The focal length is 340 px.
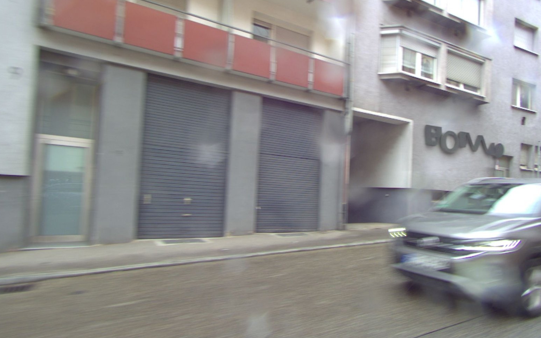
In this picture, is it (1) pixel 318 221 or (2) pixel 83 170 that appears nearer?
(2) pixel 83 170

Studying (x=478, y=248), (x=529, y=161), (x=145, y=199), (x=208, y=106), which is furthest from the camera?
(x=529, y=161)

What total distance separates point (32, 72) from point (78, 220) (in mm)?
3265

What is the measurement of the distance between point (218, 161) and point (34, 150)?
422 cm

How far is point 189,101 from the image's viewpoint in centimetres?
904

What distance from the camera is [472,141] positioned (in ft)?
50.8

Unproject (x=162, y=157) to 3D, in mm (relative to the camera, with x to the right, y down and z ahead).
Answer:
(-2699, -273, 8612)

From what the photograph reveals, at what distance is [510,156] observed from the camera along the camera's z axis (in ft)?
52.0

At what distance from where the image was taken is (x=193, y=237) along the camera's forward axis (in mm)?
8872

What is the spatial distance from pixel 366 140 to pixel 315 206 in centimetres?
511

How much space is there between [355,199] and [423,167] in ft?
10.5

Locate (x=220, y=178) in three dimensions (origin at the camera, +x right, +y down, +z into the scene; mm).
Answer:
(-1364, 252, 9379)

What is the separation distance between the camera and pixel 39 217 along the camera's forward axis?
786cm

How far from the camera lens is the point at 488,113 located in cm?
1512

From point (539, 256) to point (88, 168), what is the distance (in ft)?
29.0

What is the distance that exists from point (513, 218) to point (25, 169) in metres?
8.70

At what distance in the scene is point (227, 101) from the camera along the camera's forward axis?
31.3 ft

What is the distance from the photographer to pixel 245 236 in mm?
9190

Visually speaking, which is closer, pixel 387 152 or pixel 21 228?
pixel 21 228

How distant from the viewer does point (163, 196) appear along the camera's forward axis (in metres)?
8.64

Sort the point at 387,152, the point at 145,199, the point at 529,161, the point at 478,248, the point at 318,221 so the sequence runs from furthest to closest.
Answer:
the point at 529,161, the point at 387,152, the point at 318,221, the point at 145,199, the point at 478,248

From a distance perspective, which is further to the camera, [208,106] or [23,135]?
[208,106]

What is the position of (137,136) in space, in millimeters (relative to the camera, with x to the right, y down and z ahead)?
(-3175, -738, 8284)
